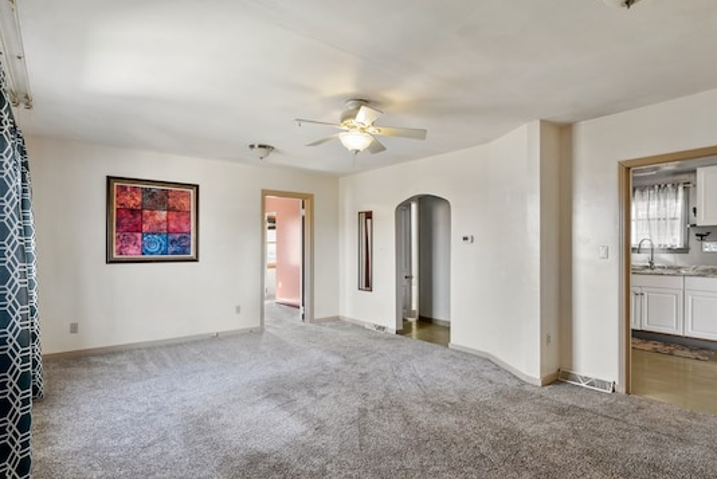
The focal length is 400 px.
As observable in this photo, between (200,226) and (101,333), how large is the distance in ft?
5.80

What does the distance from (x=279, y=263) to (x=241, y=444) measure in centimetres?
669

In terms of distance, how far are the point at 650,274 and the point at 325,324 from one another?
4746 millimetres

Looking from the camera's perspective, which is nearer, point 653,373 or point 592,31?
point 592,31

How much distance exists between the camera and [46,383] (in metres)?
3.84

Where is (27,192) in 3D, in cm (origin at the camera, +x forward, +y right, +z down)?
(323, -261, -37)

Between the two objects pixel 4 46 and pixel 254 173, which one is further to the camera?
pixel 254 173

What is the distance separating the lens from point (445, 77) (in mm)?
2818

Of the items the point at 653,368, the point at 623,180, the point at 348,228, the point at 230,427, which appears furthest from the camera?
the point at 348,228

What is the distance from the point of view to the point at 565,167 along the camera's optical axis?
3.87 metres

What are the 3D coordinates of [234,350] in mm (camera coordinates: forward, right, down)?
(4989, -1545, 1397)

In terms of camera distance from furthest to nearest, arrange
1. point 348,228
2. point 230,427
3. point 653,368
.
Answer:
point 348,228, point 653,368, point 230,427

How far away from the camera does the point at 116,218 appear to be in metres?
4.99

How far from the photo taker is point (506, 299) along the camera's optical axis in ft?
13.9

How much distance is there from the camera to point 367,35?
2286mm

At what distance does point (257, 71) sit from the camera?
2770 millimetres

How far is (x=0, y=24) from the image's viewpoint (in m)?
2.25

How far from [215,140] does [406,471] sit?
391 centimetres

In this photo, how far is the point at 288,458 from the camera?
2.48 m

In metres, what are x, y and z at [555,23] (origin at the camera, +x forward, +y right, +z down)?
(2.14, 1.06, -1.16)

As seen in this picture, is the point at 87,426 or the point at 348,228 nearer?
the point at 87,426

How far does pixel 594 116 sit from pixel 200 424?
4.20 metres

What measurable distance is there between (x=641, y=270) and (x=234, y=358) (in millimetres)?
5449
